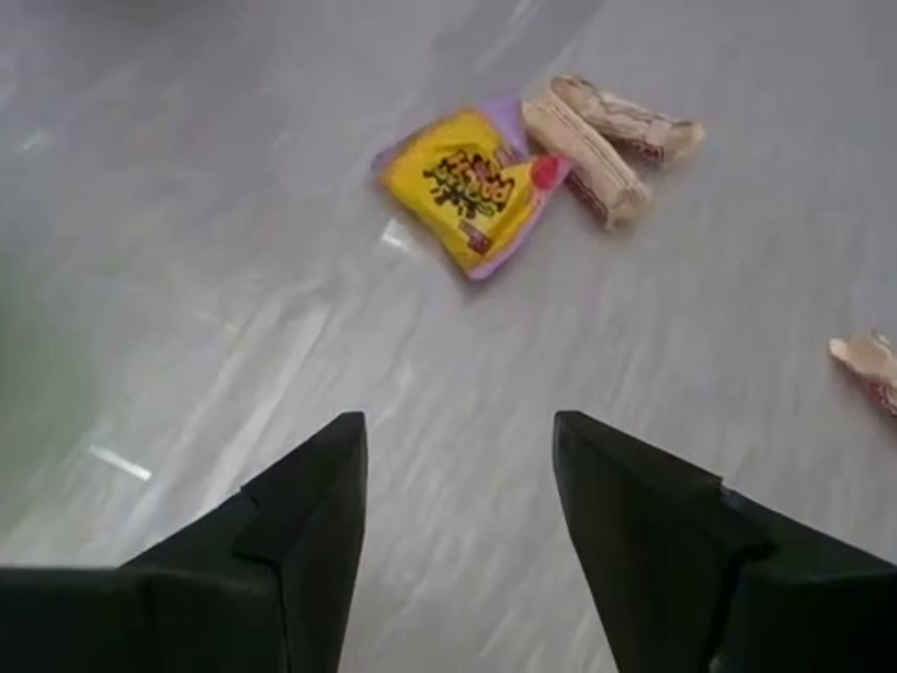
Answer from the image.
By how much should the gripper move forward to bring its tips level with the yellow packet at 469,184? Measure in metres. Approx. 0.185 metres
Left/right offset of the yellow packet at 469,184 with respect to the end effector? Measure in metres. Right by 0.019 metres
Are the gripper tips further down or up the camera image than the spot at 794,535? Up
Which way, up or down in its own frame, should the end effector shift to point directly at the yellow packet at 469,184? Up
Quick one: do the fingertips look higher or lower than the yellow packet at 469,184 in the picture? Lower
